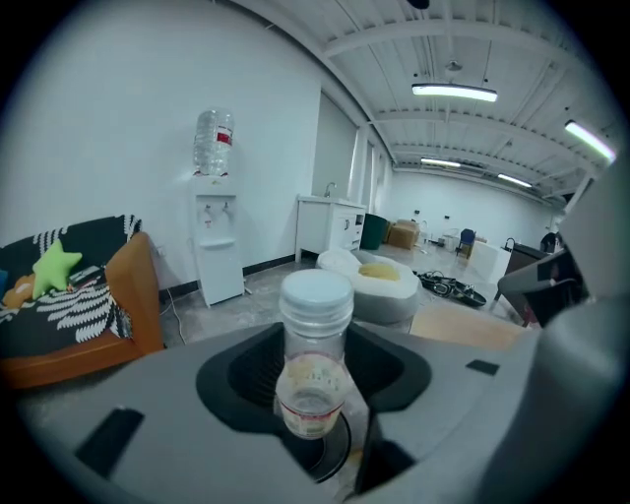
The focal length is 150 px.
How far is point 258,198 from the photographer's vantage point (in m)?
1.251

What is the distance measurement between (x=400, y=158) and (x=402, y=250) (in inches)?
150.11

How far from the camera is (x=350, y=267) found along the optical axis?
1.282 meters

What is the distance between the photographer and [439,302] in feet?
3.708

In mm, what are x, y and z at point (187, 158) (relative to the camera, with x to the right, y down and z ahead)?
(-850, -614, 714)

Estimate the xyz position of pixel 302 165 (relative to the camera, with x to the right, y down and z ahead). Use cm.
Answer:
(-13.2, -96.5, 155.4)

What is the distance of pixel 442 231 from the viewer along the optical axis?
4332 mm

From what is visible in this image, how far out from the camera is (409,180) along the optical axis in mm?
4714

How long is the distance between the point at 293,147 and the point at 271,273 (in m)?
1.356

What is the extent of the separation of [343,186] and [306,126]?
4.509 feet

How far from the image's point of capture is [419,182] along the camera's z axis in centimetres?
451.5

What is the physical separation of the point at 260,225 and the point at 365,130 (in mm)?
3138

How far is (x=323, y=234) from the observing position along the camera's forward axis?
152.5cm

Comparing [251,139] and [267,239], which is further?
[267,239]

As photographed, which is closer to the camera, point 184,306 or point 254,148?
point 184,306

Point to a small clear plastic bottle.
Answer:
(315, 340)

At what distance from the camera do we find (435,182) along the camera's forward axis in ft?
13.654

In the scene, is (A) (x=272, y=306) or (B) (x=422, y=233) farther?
(B) (x=422, y=233)
